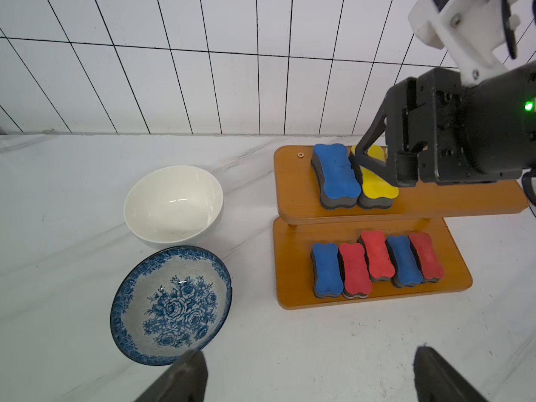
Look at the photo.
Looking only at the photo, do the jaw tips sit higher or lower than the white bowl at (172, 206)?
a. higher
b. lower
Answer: b. lower
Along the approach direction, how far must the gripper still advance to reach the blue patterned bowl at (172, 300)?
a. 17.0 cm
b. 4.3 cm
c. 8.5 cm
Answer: a. 17.0 cm
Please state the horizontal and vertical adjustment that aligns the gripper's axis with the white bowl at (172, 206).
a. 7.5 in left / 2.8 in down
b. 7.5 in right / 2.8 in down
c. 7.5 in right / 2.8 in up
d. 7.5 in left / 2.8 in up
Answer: a. 7.5 in left / 2.8 in down
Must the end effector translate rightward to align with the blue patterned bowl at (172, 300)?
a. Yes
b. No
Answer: b. No
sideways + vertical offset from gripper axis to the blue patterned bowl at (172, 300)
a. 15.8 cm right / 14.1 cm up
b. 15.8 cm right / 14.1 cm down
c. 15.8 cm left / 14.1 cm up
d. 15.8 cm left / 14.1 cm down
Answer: d. 15.8 cm left / 14.1 cm down
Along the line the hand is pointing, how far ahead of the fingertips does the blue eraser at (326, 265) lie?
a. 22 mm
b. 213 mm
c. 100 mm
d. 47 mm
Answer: b. 213 mm
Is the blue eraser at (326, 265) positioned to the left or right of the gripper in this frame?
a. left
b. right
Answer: b. right
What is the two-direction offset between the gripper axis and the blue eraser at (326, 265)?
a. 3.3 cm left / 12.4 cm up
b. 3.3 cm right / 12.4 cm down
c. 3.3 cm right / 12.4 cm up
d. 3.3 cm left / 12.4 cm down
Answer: b. 3.3 cm right / 12.4 cm down
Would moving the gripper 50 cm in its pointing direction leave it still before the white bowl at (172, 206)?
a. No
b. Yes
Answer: a. No
